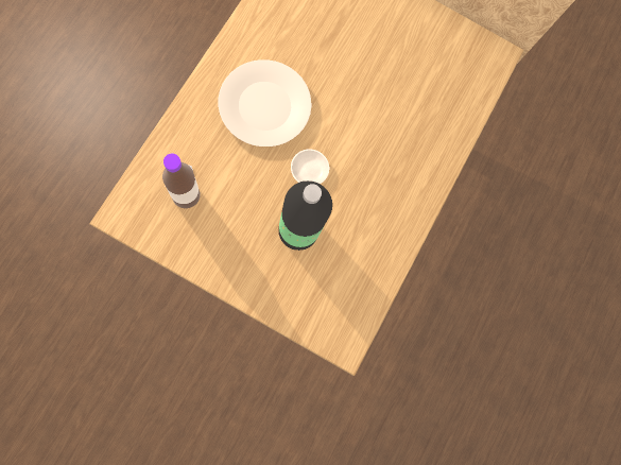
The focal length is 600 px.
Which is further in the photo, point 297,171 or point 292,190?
point 297,171

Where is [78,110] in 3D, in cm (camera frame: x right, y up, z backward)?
(-79.7, 41.7, -205.3)

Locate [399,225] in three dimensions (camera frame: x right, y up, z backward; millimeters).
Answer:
(198, 16, -1322)

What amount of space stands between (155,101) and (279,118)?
0.90 meters

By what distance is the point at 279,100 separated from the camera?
4.429 feet

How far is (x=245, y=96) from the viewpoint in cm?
134.4

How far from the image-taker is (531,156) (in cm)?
217.9

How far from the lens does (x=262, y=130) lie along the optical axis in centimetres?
133.2

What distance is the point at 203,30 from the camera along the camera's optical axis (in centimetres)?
215.6

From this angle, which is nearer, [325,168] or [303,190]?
[303,190]

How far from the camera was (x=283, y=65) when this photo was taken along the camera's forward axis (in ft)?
4.43

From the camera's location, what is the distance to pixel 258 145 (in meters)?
1.30

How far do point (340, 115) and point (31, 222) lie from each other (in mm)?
1175

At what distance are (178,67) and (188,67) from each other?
1.31 inches

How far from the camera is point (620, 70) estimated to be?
2286 mm

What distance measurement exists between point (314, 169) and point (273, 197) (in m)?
0.11

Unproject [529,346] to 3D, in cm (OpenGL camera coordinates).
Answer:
(74.6, -38.9, -203.8)

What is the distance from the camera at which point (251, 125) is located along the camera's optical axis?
1.33 m

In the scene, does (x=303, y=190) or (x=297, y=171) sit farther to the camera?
(x=297, y=171)

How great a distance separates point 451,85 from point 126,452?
56.50 inches

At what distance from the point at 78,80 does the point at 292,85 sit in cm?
107.1
